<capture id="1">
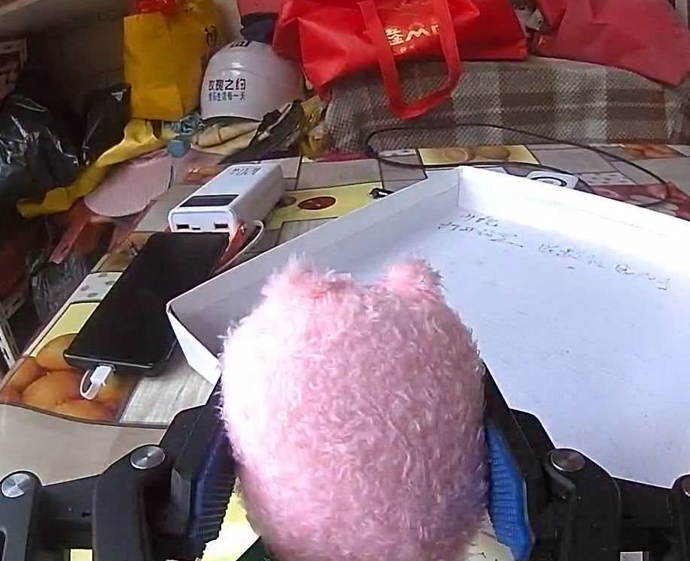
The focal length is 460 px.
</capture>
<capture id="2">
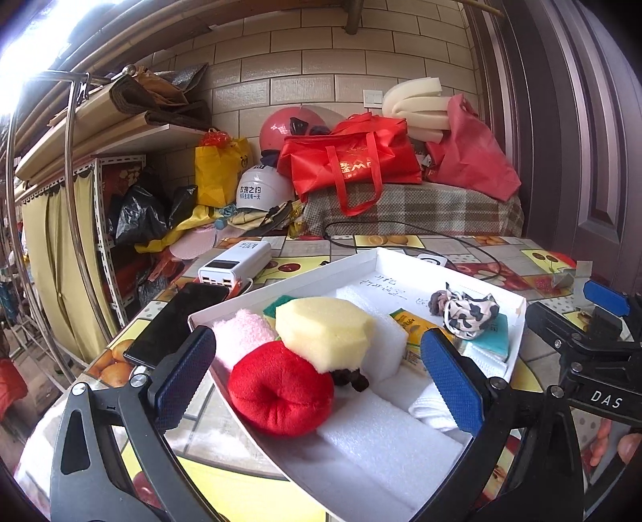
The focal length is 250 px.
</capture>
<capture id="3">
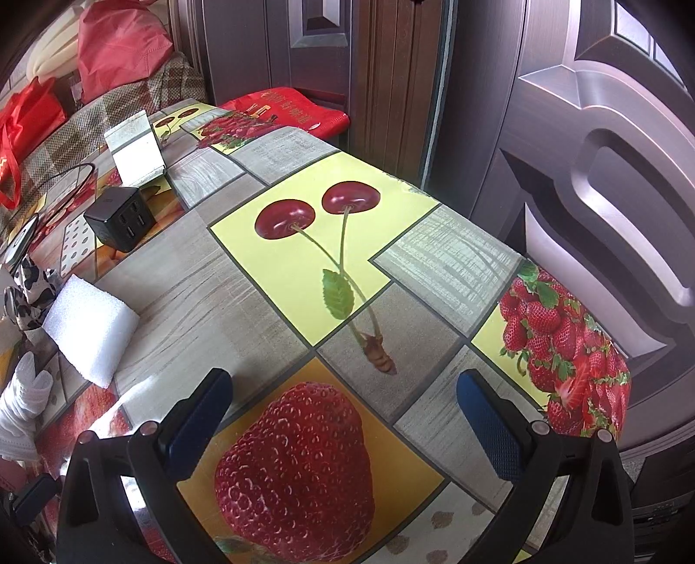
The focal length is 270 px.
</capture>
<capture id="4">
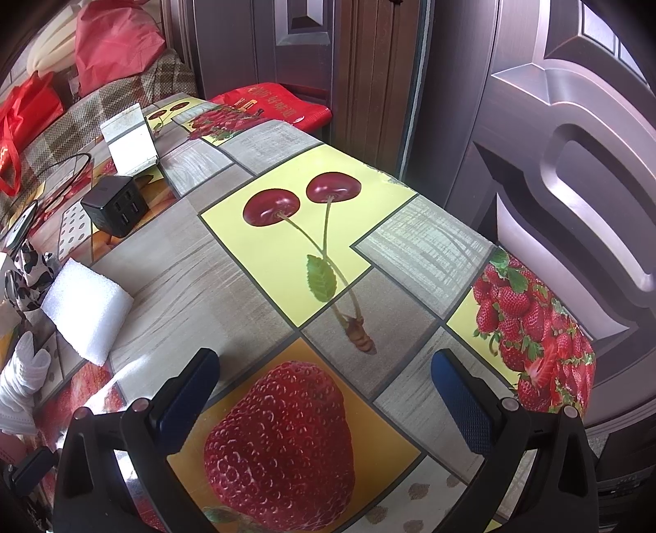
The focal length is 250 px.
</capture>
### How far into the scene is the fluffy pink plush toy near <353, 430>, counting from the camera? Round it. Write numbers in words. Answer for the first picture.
Eight centimetres.

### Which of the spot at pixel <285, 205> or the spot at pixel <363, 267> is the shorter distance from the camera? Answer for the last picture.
The spot at pixel <363, 267>.

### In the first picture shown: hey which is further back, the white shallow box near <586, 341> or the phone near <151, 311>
The phone.

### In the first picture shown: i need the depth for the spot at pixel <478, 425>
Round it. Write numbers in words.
Nine centimetres.

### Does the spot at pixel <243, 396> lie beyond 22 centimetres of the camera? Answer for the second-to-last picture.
No.

